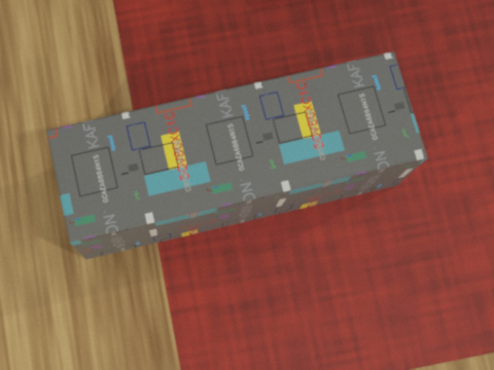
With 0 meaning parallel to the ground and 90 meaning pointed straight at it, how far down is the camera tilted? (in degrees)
77 deg.
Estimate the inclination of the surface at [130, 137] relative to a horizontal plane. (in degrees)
0 deg.
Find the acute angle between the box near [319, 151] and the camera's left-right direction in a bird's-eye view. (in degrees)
14 deg.
